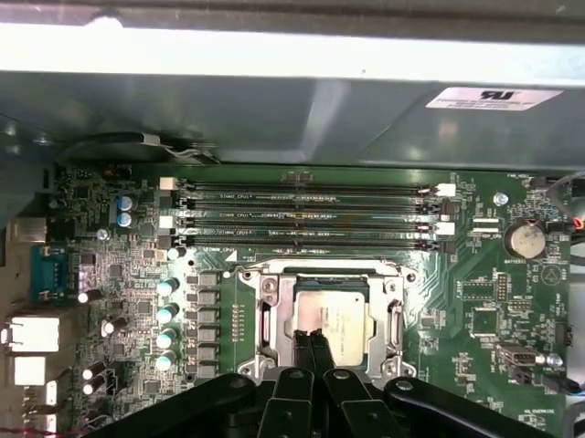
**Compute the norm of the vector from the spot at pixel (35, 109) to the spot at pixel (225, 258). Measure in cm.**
11.6 centimeters

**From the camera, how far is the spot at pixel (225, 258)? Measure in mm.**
210 millimeters

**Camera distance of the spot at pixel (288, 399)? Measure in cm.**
9.8 centimeters

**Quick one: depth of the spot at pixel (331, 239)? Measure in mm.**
209 millimeters

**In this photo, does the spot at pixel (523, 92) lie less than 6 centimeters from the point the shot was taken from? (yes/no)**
No

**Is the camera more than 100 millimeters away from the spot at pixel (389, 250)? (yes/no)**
Yes

